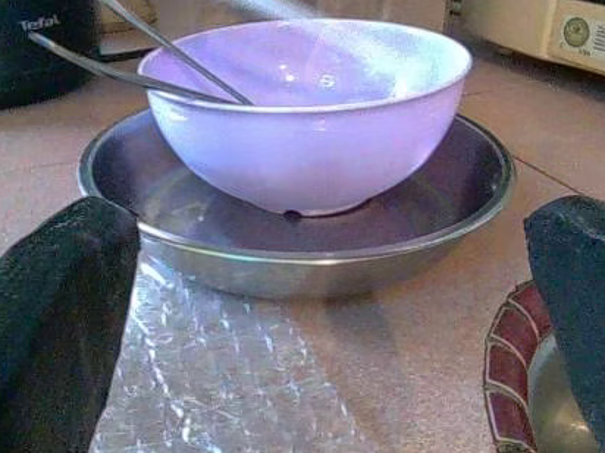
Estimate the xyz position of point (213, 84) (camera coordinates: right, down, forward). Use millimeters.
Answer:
(-44, -71, 286)

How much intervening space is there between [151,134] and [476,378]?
0.588 ft

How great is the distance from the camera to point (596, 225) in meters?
0.08

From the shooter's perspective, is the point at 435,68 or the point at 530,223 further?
the point at 435,68

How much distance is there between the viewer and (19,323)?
0.06 meters

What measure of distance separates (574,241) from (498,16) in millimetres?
406

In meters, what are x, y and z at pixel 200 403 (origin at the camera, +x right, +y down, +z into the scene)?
(-0.031, 0.053, 0.181)

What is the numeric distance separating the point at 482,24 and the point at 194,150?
321 mm

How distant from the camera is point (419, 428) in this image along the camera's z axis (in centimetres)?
17.5

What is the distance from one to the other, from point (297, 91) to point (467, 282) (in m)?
0.14

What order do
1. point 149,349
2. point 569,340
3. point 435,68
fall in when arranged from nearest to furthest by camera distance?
point 569,340, point 149,349, point 435,68

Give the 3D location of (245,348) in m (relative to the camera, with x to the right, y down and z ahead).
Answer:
(-0.019, 0.041, 0.202)

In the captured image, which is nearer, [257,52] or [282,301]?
[282,301]

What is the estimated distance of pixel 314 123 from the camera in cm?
20.1

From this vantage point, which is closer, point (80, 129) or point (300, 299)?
point (300, 299)

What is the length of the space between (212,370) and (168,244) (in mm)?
43

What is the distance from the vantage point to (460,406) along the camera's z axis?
182mm

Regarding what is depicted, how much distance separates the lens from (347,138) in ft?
0.68

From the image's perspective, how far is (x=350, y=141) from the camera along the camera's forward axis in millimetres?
209

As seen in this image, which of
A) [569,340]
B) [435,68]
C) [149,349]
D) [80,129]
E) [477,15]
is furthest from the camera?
[477,15]

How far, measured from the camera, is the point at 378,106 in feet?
0.66

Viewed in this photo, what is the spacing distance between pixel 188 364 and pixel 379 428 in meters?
0.06

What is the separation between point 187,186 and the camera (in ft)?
0.89
